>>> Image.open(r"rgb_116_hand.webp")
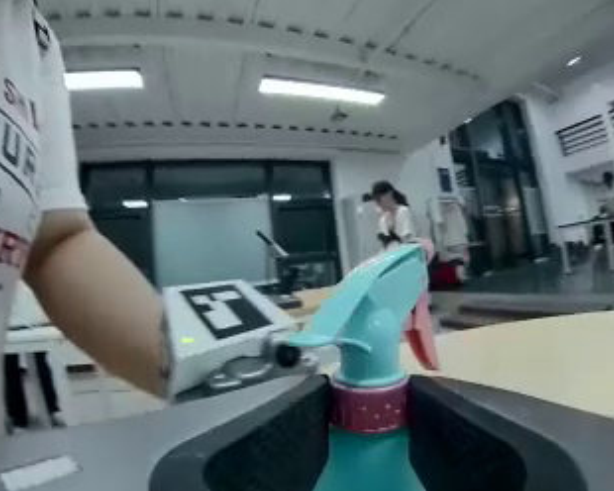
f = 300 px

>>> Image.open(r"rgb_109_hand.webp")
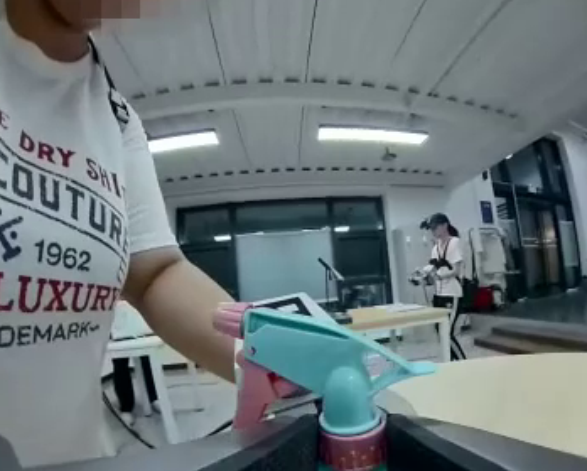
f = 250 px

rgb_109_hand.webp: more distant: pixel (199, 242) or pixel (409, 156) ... Pixel (199, 242)
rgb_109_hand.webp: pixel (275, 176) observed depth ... 4.26 m
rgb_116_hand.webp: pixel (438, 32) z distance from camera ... 2.15 m
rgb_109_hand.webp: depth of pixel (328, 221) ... 4.46 m
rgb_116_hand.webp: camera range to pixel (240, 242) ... 4.31 m
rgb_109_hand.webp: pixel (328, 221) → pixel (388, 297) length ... 1.73 m
